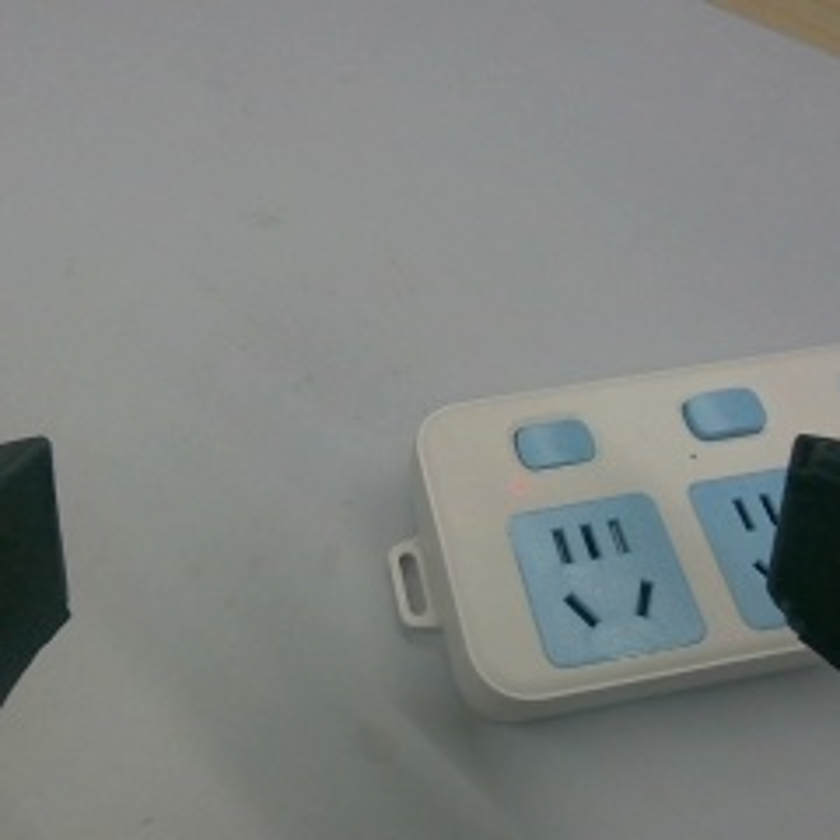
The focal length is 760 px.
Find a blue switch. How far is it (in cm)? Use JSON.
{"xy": [554, 446], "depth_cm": 17.7}
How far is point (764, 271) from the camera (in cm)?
24.5
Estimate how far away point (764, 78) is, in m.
0.298
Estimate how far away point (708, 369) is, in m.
0.189
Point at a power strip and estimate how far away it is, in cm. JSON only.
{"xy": [579, 565], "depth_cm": 16.2}
